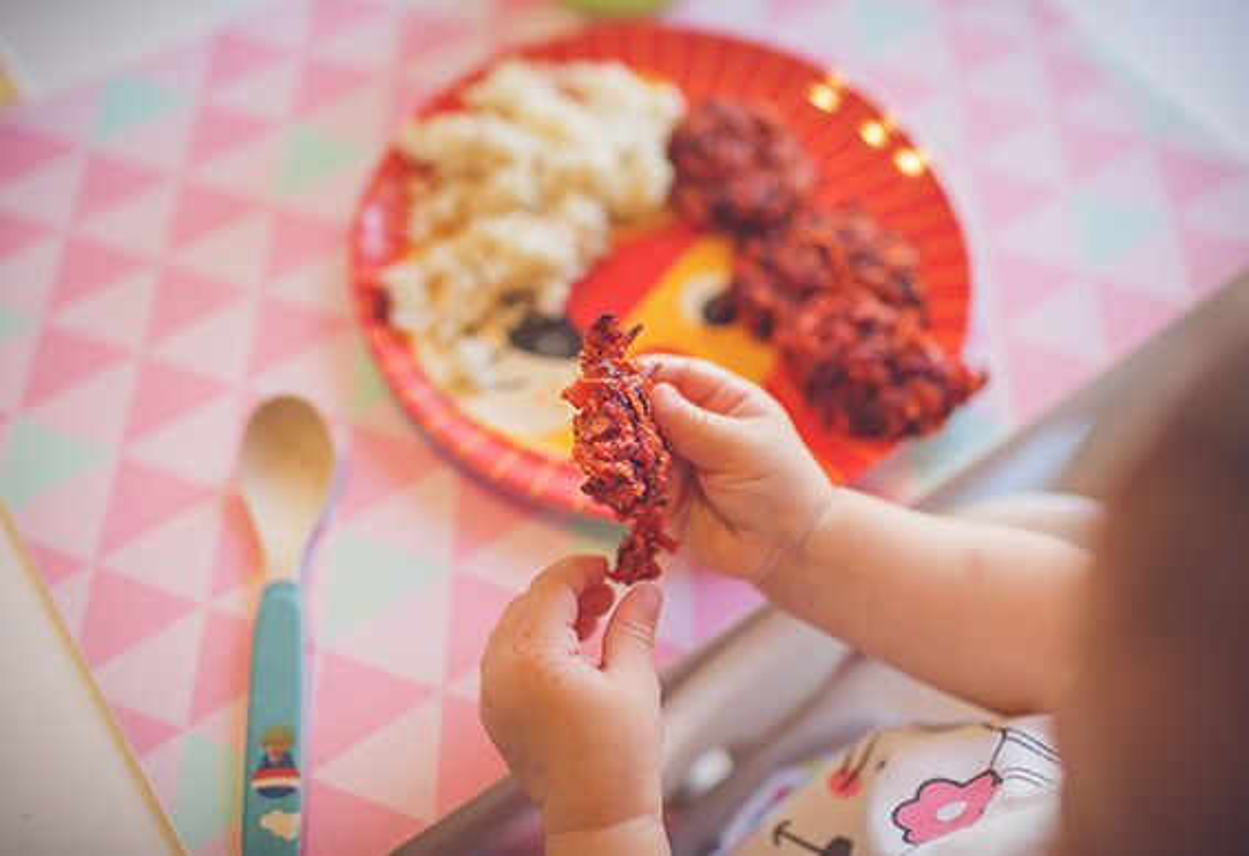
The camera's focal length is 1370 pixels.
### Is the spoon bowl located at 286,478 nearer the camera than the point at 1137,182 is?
yes

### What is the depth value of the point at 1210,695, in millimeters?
254 millimeters

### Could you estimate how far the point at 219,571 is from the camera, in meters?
0.380 meters

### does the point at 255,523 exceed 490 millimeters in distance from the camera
no

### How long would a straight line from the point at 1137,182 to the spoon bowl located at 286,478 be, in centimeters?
30.2 centimeters

